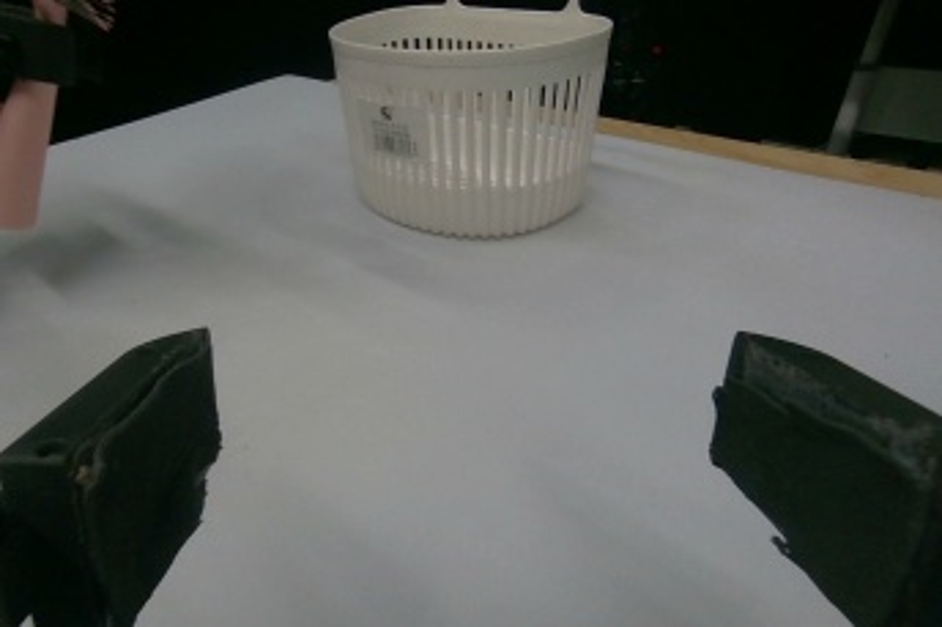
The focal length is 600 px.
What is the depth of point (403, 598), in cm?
17.1
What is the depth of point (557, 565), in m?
0.175
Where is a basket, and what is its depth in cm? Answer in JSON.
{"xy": [469, 116], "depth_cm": 29.2}
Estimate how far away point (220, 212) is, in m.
0.394
